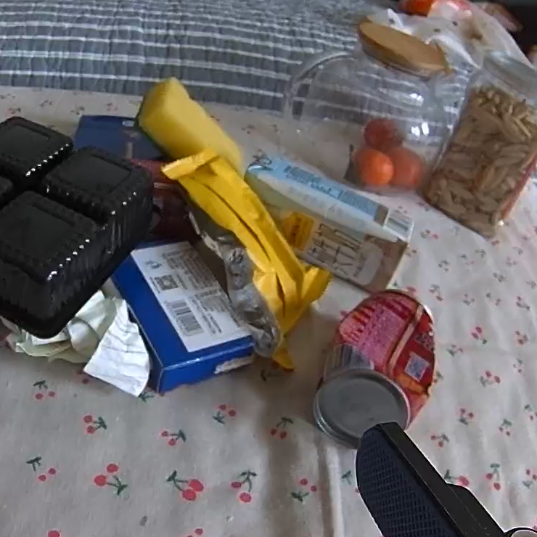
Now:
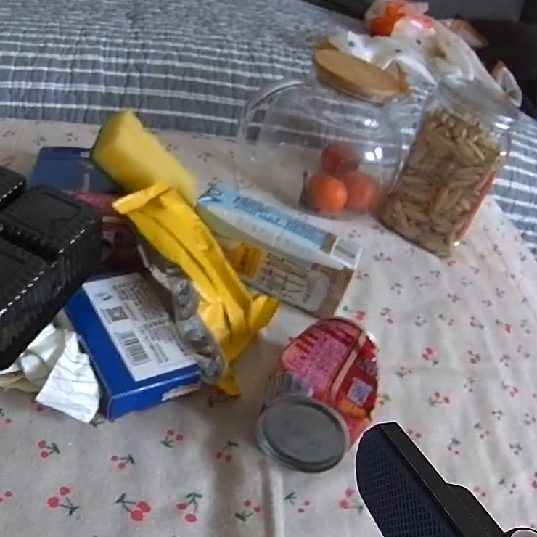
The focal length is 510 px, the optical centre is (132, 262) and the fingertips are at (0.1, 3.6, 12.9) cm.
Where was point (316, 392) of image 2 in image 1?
[376, 365]
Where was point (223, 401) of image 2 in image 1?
[277, 375]
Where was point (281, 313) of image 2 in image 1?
[332, 287]
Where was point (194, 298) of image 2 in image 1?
[249, 266]
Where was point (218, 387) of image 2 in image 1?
[272, 360]
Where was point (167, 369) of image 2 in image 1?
[220, 340]
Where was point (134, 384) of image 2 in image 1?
[187, 355]
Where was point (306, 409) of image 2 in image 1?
[366, 383]
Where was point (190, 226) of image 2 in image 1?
[241, 194]
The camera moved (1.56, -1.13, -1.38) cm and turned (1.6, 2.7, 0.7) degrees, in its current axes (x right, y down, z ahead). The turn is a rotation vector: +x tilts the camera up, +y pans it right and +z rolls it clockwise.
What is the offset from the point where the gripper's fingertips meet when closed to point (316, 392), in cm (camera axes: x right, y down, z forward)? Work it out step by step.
In image 1: (376, 365)
Lens distortion: too large to triangulate
Depth ≈ 25.2 cm
Right of the camera ≈ 9.8 cm
Down from the camera ≈ 6.9 cm
From the fingertips = (right, down, depth) − fingertips = (9.8, 6.9, 25.2) − (0.1, 3.6, 12.9) = (9.7, 3.3, 12.3) cm
Between the fingers? no
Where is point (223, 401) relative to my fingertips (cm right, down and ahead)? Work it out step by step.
In image 1: (277, 375)
Lens distortion: too large to triangulate
Depth ≈ 29.5 cm
Right of the camera ≈ 5.5 cm
Down from the camera ≈ 8.4 cm
From the fingertips = (right, down, depth) − fingertips = (5.5, 8.4, 29.5) − (0.1, 3.6, 12.9) = (5.4, 4.8, 16.6) cm
Between the fingers? no
